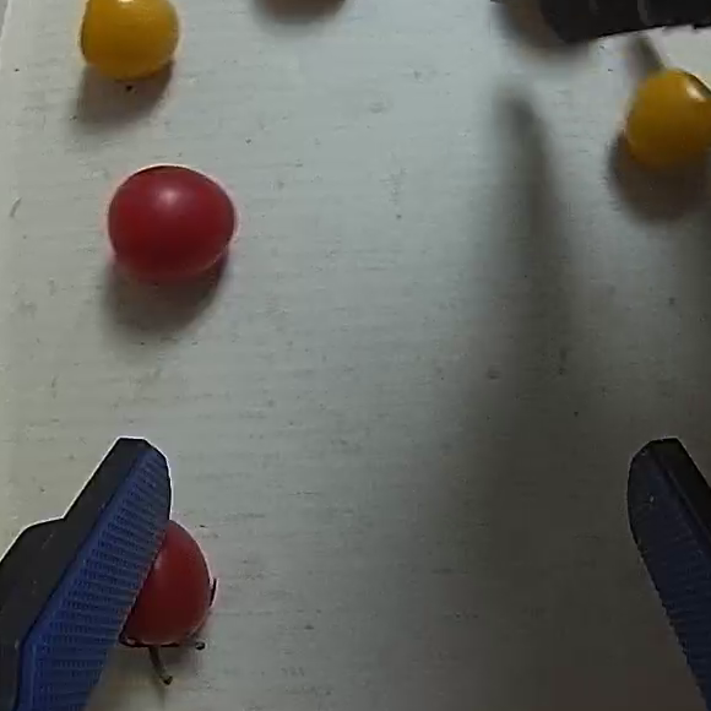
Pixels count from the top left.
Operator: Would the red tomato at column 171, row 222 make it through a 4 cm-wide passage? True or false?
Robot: True.
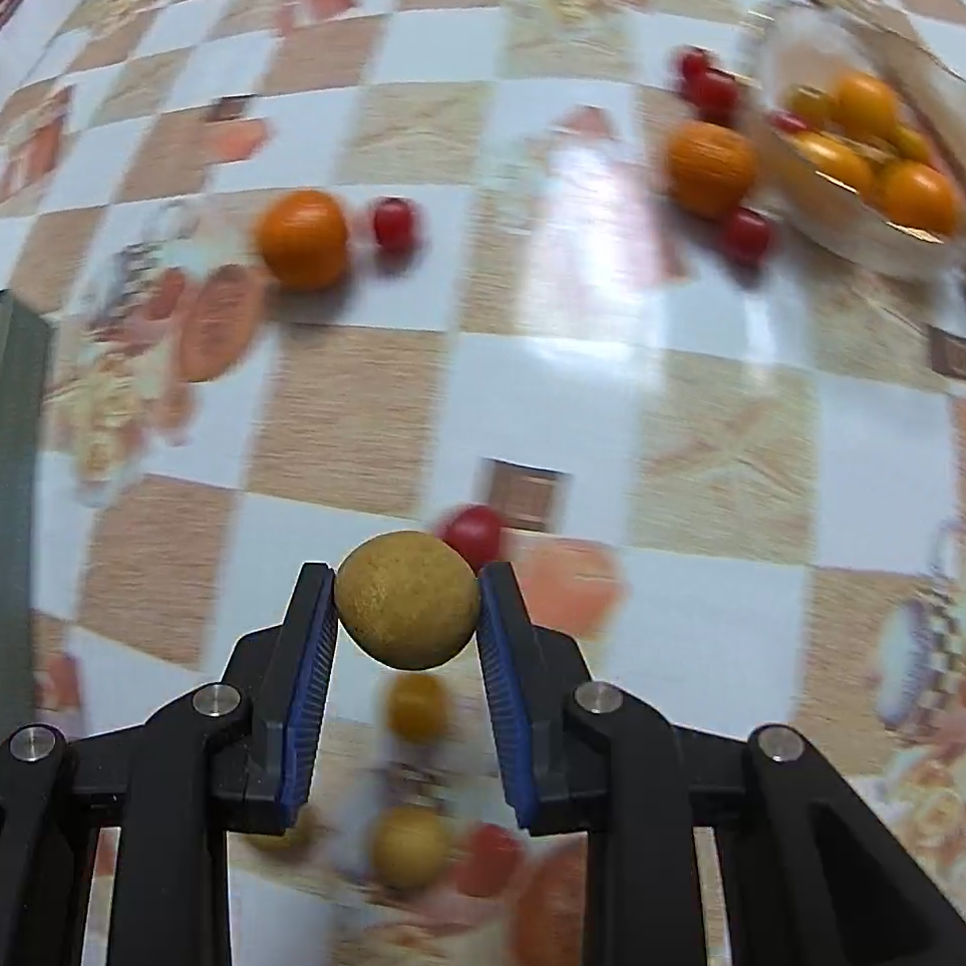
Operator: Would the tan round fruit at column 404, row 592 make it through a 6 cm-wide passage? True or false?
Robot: True.
